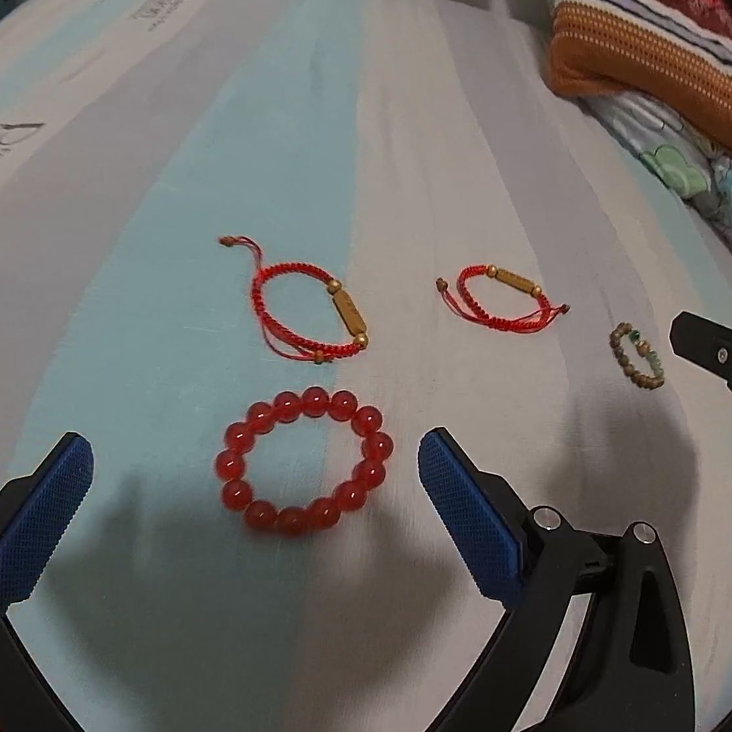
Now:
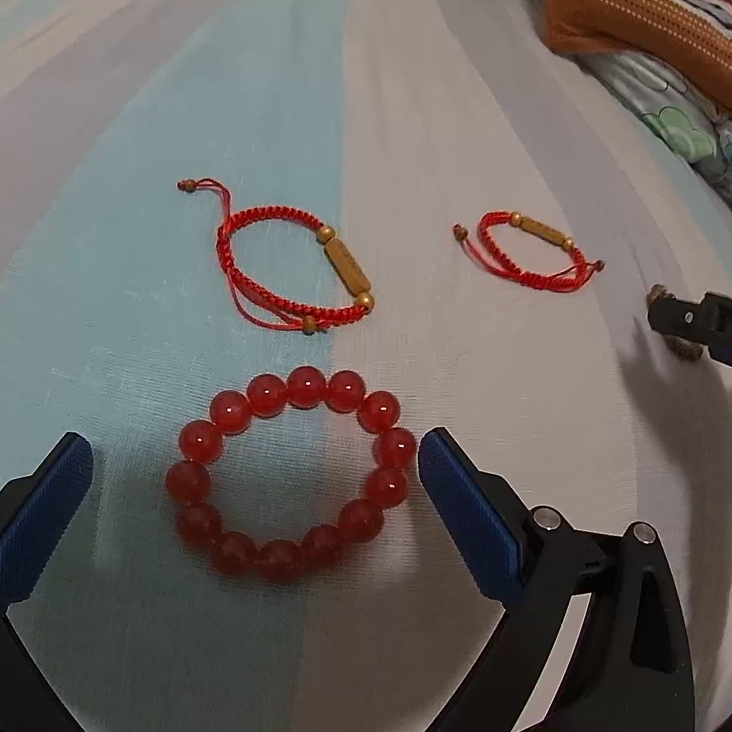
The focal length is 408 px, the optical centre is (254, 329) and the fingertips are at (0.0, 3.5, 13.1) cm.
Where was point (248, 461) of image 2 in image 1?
[272, 452]
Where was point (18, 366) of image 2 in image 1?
[95, 379]
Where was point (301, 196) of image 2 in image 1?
[317, 251]
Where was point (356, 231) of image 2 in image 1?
[358, 283]
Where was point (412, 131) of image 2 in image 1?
[412, 190]
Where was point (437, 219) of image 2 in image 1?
[426, 271]
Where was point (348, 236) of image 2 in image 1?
[351, 288]
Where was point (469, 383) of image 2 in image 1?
[438, 403]
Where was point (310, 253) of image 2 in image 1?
[322, 301]
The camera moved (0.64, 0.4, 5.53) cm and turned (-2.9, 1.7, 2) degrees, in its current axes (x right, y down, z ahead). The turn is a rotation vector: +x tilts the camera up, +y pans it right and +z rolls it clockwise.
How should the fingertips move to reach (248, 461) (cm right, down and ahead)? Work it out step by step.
In image 1: (272, 452)
Lens distortion: small
With the camera's turn undone = (272, 452) rotated by (2.9, -1.7, -2) degrees = (264, 429)
Disparity in y = 429 - 461 = -32 px
Pixels from centre = 429 - 329 = 100 px
Depth = (focal length * move down - pixels from centre * move ahead) / disparity = (408 * 0.4 - 100 * 5.53) / (-32) = (163.2 - 553) / (-32) = -389.8 / (-32) = 12.2 cm
Right of the camera ~ -0.2 cm
Down from the camera ~ 4.1 cm
From the fingertips = (right, down, depth) - fingertips = (-0.2, 4.1, 12.2) - (0.0, 3.5, 13.1) = (-0.2, 0.6, -0.9) cm
Between the fingers? yes
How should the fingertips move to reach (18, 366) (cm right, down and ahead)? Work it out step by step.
In image 1: (95, 379)
Lens distortion: too large to triangulate
Depth ~ 14.1 cm
Right of the camera ~ -9.3 cm
Down from the camera ~ 1.4 cm
From the fingertips = (right, down, depth) - fingertips = (-9.3, 1.4, 14.1) - (0.0, 3.5, 13.1) = (-9.3, -2.1, 1.0) cm
Between the fingers? no
